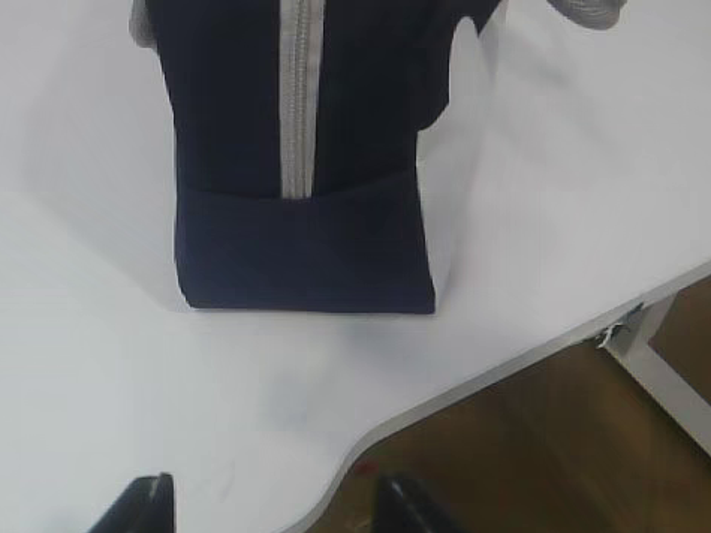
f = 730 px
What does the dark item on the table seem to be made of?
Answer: It seems to be made of dark navy fabric.
Sideways adjustment for the spot at pixel 379,436? A rough figure will do. Don't use digits.
Answer: right by forty-nine millimetres
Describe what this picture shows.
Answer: A dark navy item with a light grey strip down its middle lies on a white table, with a brown floor visible below and dark gripper tips at the bottom edge.
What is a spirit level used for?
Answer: It is used to check whether a surface is perfectly horizontal or vertical.
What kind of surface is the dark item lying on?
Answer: It is lying on a smooth white tabletop with a curved edge.
